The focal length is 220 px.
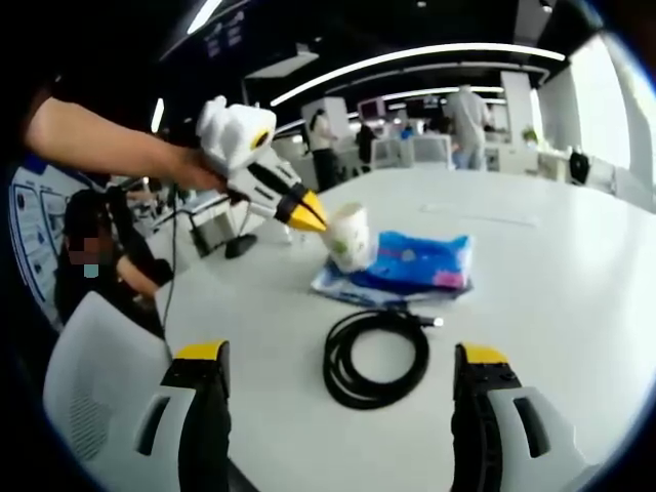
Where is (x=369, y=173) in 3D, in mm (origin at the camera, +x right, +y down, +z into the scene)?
(161, -388, 1062)

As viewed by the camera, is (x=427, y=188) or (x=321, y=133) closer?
(x=427, y=188)

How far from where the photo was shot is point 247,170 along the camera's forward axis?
8.88 inches

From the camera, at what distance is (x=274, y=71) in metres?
2.505

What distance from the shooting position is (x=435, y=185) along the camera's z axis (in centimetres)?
69.1

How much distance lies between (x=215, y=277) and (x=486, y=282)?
497 mm

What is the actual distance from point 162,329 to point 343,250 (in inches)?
14.06

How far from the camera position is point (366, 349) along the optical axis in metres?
0.208

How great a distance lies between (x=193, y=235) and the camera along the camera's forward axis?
1.555m

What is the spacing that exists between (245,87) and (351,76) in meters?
5.203

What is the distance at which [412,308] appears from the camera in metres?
0.244

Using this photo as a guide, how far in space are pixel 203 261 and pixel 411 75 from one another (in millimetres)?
5821

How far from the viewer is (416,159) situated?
6.935 feet

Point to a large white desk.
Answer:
(574, 277)

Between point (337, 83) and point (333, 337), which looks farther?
point (337, 83)

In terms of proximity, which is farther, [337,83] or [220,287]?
[337,83]

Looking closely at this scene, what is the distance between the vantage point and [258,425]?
5.57 inches

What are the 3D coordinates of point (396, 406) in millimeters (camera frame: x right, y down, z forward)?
(49, 134, 145)
